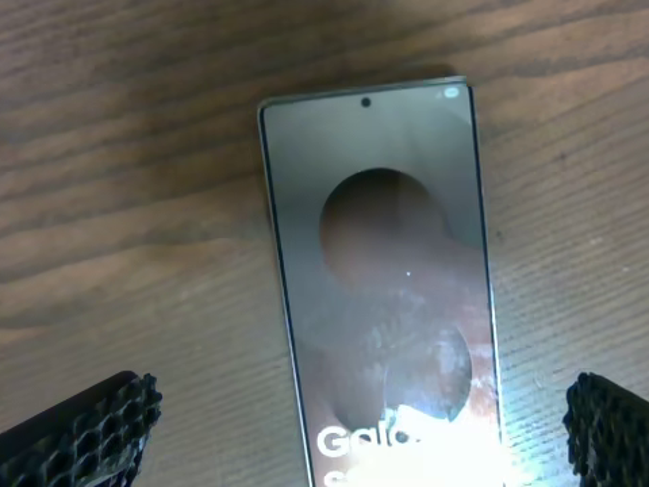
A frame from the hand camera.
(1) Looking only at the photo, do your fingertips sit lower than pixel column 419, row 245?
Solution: Yes.
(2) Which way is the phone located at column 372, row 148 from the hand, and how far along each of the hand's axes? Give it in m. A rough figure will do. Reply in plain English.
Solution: To land the fingertips on the phone, translate the gripper 0.00 metres to the right, 0.03 metres up and 0.08 metres forward.
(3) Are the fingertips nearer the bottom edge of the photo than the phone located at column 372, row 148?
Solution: Yes.
